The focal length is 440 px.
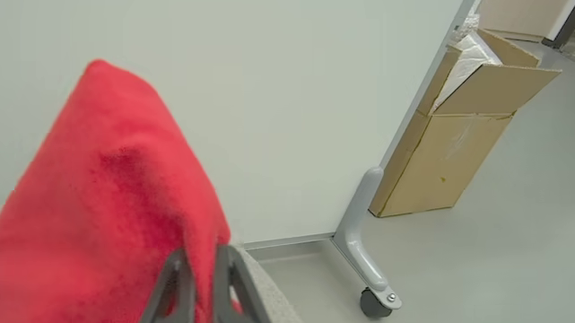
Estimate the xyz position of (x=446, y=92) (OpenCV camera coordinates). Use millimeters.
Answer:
(326, -138, 1056)

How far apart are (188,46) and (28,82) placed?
0.208m

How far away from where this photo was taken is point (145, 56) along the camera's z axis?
56.3 cm

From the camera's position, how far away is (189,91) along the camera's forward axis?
2.046 feet

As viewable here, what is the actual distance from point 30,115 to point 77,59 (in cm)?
9.2

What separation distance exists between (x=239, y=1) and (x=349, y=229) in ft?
1.766

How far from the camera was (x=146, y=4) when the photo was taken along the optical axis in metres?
0.533

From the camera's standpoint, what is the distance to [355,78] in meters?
0.788

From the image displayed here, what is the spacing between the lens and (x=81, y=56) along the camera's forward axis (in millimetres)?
516

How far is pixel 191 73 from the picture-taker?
2.005 feet

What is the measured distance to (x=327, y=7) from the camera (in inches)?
26.79

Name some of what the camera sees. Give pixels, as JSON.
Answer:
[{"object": "red garment", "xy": [44, 308]}]

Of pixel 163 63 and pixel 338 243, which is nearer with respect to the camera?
pixel 163 63

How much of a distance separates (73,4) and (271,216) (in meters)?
0.507

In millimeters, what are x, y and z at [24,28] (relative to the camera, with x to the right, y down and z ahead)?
(-288, -152, 467)

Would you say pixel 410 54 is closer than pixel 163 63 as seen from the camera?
No

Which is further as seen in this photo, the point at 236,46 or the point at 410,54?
the point at 410,54

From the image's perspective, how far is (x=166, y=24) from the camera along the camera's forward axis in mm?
559
